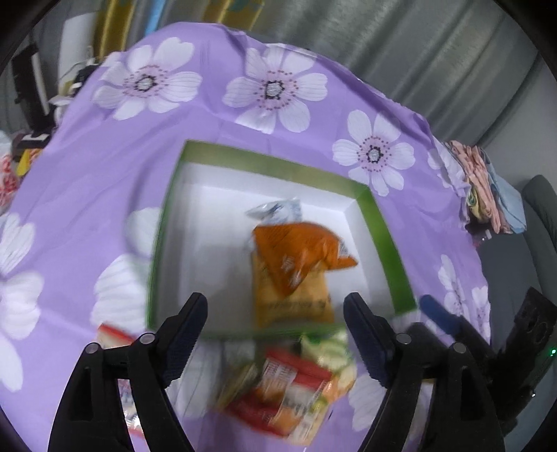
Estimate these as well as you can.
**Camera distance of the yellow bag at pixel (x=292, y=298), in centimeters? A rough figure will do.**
20 centimeters.

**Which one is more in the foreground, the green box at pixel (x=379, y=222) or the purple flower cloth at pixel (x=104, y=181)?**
The purple flower cloth.

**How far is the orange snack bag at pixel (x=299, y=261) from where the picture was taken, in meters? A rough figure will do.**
0.19 meters.

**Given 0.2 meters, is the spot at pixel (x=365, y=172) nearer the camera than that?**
No.

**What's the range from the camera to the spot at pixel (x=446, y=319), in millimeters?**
152 millimeters.

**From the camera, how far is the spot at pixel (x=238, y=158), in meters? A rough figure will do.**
0.24 meters.

